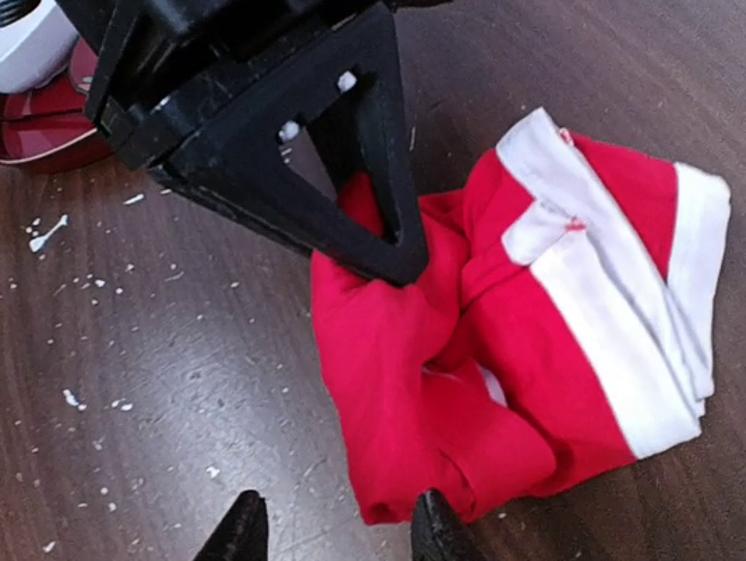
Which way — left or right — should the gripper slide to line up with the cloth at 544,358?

Right.

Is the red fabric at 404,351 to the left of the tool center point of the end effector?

No.

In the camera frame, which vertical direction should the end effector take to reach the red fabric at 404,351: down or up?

Up.

